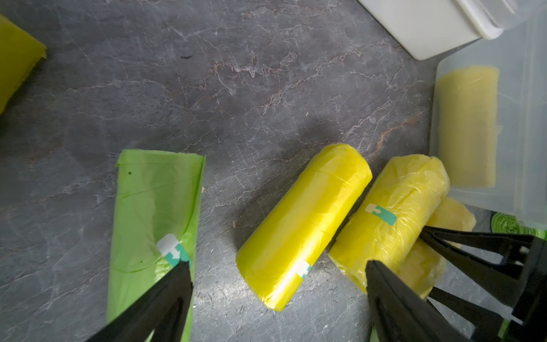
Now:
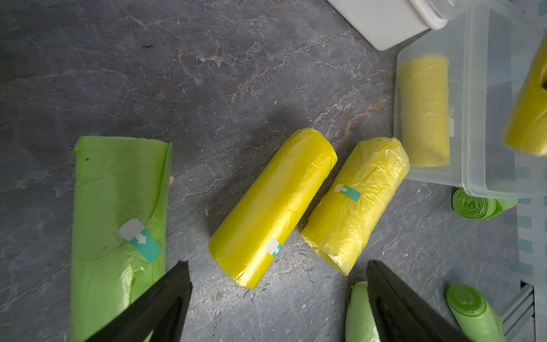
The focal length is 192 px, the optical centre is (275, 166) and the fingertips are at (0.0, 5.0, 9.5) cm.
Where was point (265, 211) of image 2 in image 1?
[294, 230]
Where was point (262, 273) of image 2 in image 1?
[290, 295]
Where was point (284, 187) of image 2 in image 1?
[315, 205]
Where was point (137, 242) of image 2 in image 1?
[172, 257]
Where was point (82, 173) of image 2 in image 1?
[124, 186]
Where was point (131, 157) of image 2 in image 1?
[169, 172]
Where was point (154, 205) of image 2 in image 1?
[188, 220]
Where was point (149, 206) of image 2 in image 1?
[184, 221]
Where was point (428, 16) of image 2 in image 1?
[482, 25]
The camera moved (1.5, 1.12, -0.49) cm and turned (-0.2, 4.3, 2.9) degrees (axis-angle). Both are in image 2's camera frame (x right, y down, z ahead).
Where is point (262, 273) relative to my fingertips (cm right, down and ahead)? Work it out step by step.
In image 1: (290, 295)
Lens distortion: small
With the camera's turn undone = (290, 295) rotated by (0.2, -4.3, -2.9) degrees = (282, 293)
Disparity in x = 282 - 262 = 20 px
Pixels from centre = 282 - 275 = 7 px
Depth = (focal length * move right - pixels from centre * move ahead) / disparity = (192 * 1.5 - 7 * (-0.49)) / 20 = (288 - (-3.43)) / 20 = 291.43 / 20 = 14.6 cm
Right of the camera ~ -1.0 cm
Down from the camera ~ 7.6 cm
Offset = (right, down, depth) - fingertips = (-1.0, 7.6, 14.6) - (0.0, 5.0, 9.5) = (-1.0, 2.6, 5.1) cm
Would closing now pinch that exact spot? no
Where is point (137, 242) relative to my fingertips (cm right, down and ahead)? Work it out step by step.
In image 1: (172, 257)
Lens distortion: small
With the camera's turn undone = (172, 257) rotated by (0.2, -4.3, -2.9) degrees = (158, 266)
Disparity in y = 266 - 242 = 24 px
Pixels from centre = 266 - 166 = 100 px
Depth = (focal length * move down - pixels from centre * move ahead) / disparity = (192 * 1.12 - 100 * (-0.49)) / 24 = (215.04 - (-49)) / 24 = 264.04 / 24 = 11.0 cm
Right of the camera ~ -8.0 cm
Down from the camera ~ 4.1 cm
Offset = (right, down, depth) - fingertips = (-8.0, 4.1, 11.0) - (0.0, 5.0, 9.5) = (-8.0, -0.9, 1.5) cm
Would closing now pinch that exact spot? no
